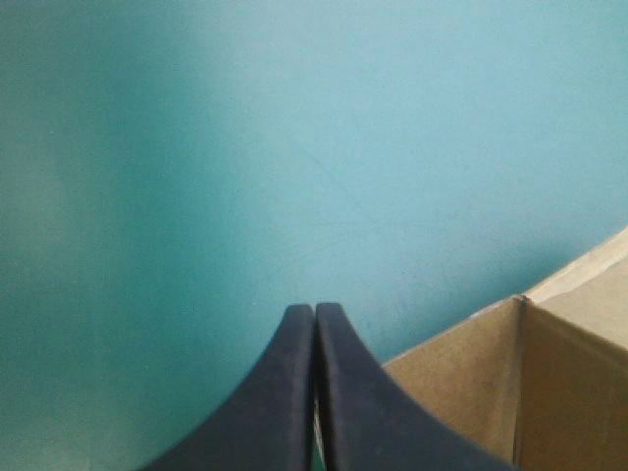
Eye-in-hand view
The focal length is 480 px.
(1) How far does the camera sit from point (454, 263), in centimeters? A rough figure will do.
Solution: Looks like 40cm.
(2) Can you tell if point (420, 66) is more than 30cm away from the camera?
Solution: yes
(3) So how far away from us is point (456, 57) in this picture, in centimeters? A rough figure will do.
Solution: Its depth is about 46cm.
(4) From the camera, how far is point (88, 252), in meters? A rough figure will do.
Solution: Looks like 0.40m.
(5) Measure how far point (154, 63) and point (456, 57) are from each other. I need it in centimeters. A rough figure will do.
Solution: About 29cm.
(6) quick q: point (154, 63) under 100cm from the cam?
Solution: yes
